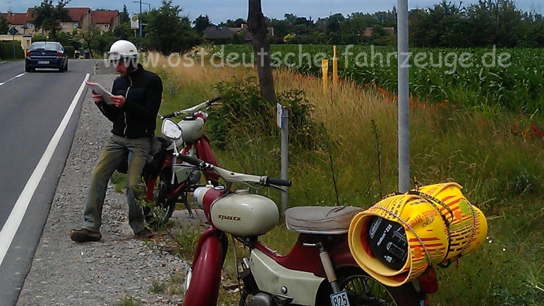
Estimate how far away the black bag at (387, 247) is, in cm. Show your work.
Opposite edges: (387, 219), (387, 266)
Real span: about 20.9 cm
Apparent span = 266 - 219 = 47 px
Focal length: about 810 px
Depth = focal length * real span / apparent span = 810 * 20.9 / 47 = 360.2 cm
